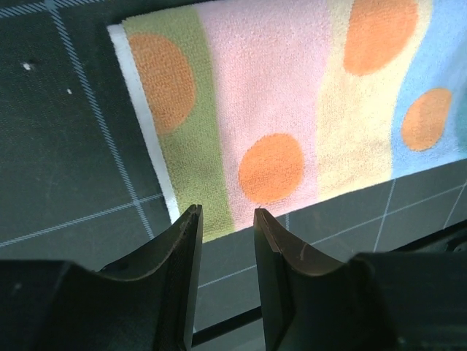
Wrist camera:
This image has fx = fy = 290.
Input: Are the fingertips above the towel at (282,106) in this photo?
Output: no
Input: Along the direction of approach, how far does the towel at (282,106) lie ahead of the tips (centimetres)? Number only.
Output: 4.8
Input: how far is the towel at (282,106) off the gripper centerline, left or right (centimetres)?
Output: right 3.0
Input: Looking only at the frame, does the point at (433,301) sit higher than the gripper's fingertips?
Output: no
